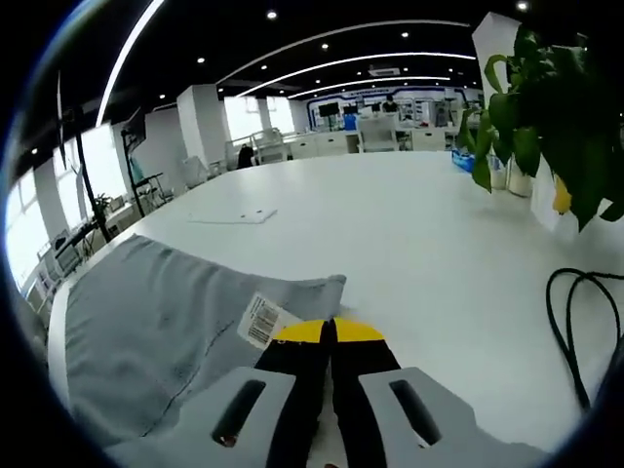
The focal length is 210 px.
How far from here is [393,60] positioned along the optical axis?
13.364 feet

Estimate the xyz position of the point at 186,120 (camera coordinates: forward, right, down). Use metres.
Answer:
(3.392, -3.019, -2.361)

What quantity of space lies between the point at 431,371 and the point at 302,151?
2817 millimetres

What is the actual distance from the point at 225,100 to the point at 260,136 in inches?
128.62

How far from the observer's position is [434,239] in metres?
0.218

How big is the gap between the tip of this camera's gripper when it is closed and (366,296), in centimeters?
4.7

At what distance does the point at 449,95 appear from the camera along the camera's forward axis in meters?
4.635

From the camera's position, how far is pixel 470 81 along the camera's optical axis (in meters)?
4.035

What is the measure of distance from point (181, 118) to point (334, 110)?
3.911 m

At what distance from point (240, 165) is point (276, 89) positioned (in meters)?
4.537

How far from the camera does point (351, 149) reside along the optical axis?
8.171 ft

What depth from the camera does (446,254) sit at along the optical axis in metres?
0.190

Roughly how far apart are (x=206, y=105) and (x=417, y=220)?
195.48 inches

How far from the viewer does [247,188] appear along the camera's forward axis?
600mm

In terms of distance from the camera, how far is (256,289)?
0.634ft

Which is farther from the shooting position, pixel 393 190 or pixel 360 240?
pixel 393 190

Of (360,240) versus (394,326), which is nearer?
(394,326)

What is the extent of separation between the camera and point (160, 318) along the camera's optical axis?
0.162 m

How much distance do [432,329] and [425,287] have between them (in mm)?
45

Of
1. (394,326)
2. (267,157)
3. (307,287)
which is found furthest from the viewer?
(267,157)

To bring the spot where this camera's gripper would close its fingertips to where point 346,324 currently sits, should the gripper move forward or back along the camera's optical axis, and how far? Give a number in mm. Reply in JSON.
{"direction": "back", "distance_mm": 29}

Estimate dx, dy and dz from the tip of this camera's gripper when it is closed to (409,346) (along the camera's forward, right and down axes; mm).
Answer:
(-12, 49, 28)

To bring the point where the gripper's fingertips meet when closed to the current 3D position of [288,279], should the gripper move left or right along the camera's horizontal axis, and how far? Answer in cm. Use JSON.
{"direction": "left", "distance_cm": 4.7}

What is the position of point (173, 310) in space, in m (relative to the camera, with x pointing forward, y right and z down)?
(0.173, -0.169, 0.095)

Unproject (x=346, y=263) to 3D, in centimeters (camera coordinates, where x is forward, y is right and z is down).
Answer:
(21.1, 2.5, 3.8)

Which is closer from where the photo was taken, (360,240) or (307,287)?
(307,287)

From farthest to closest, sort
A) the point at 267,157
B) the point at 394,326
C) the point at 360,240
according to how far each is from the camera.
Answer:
the point at 267,157 → the point at 360,240 → the point at 394,326
